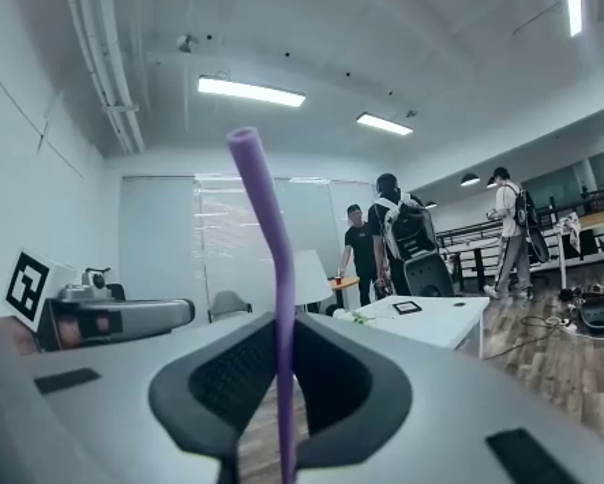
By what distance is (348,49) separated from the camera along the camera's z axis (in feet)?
7.146

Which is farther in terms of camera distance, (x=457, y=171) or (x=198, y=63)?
(x=457, y=171)

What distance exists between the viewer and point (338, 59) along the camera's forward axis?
2333mm

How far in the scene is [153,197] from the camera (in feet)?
7.608

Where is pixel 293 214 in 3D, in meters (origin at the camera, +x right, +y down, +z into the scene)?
(-0.128, -0.429, 3.224)

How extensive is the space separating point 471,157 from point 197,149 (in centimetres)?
508.8

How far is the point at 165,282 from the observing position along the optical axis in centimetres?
230.0

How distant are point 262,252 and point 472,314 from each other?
8.410 ft

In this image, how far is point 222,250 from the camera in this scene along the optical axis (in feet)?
8.781

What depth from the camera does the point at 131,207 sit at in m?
2.176

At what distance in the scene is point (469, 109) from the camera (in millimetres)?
3050

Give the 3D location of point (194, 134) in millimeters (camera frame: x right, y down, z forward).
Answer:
(-1645, -1617, 2639)

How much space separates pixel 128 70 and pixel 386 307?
3615mm

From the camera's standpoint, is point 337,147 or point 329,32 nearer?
point 329,32

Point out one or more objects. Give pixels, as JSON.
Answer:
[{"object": "purple straw", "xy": [285, 295]}]

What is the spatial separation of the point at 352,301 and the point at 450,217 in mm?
4294

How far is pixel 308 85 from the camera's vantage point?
8.797 feet

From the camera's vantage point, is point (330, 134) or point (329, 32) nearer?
point (329, 32)
